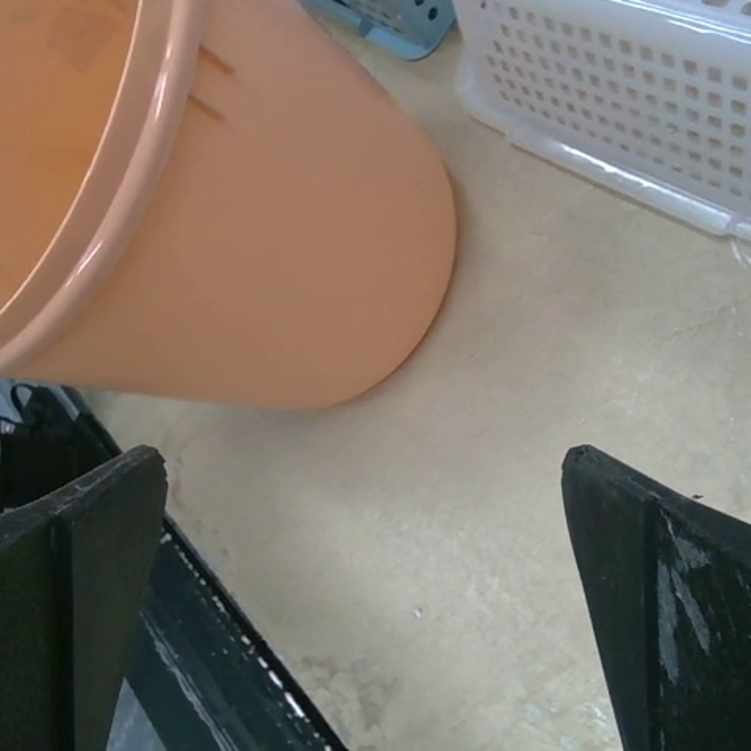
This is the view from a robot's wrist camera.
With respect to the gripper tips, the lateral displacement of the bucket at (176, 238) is 70 mm to the left.
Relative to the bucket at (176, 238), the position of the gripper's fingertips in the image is lower.
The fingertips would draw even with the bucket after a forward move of 117 mm.
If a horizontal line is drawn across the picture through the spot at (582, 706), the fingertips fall above it.
